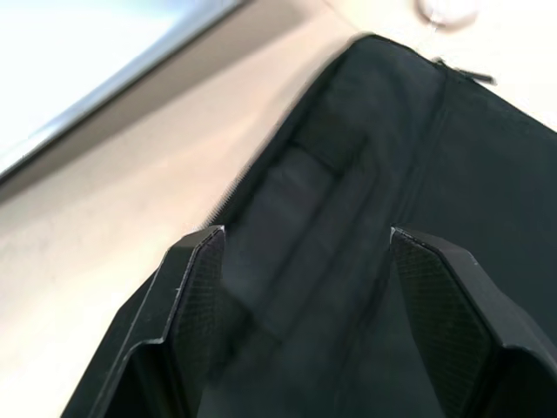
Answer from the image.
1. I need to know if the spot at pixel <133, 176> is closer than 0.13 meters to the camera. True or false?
False
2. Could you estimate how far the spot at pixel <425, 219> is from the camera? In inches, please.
About 8.2 inches
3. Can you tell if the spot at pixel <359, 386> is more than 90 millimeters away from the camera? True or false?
True
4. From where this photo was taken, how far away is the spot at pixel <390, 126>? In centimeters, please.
About 22.2 centimeters
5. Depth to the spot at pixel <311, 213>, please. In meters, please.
About 0.192 meters
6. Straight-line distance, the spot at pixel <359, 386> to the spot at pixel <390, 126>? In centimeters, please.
About 15.4 centimeters
